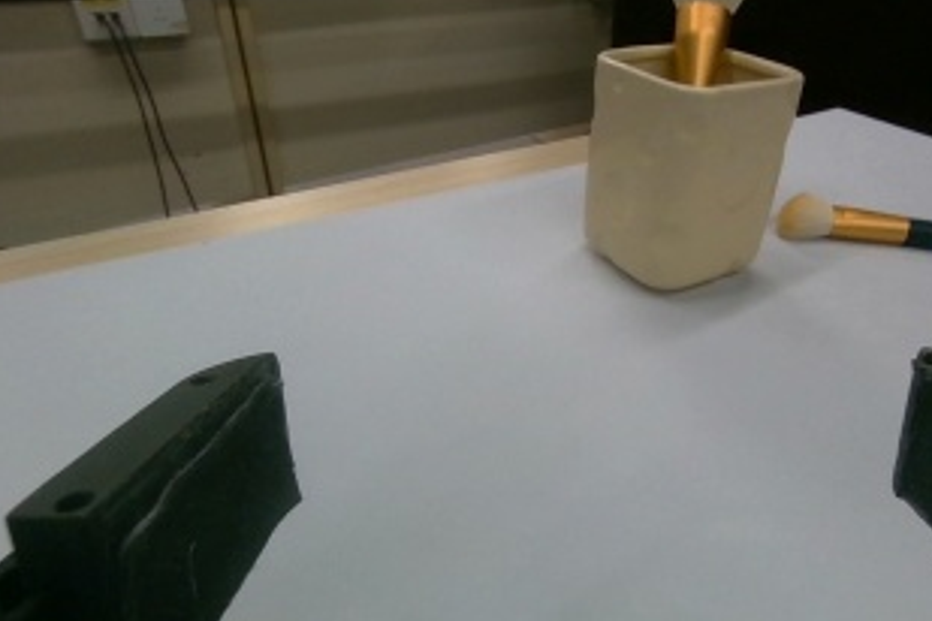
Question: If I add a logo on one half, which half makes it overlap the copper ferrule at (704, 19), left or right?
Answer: Right

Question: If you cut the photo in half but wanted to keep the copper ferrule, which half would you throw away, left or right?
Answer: Left

